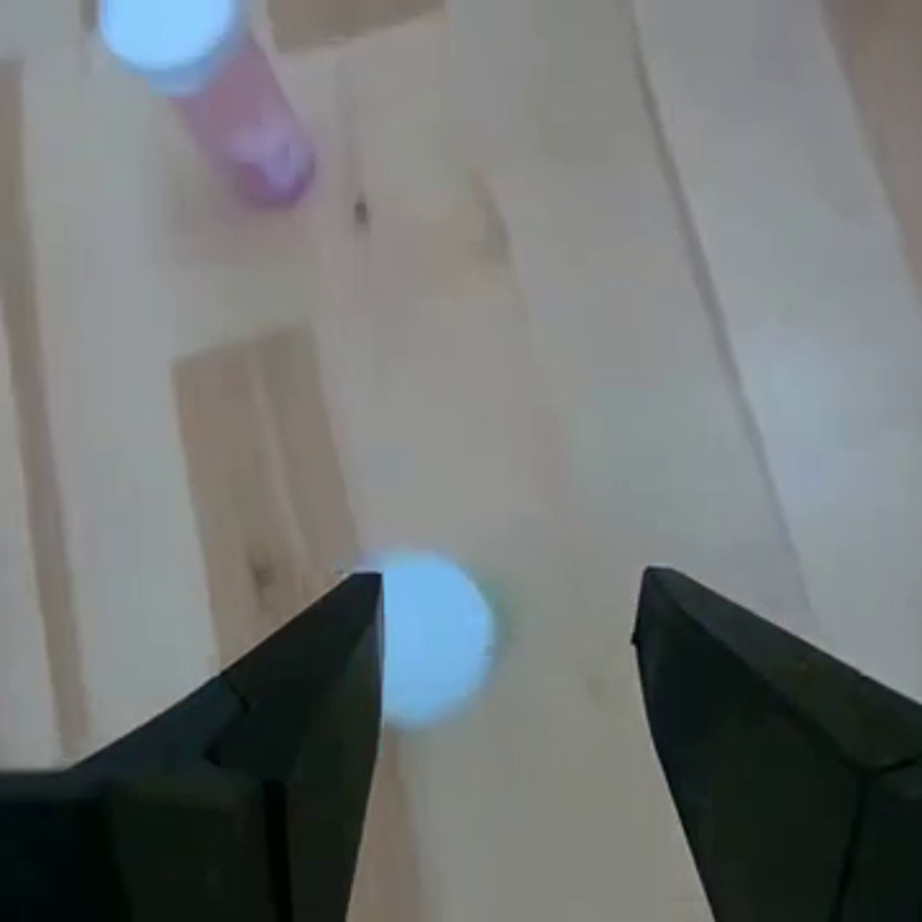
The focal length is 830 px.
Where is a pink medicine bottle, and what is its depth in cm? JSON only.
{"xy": [183, 39], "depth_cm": 15.3}
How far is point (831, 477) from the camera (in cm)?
18.0
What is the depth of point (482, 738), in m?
0.181
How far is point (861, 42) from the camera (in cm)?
19.6
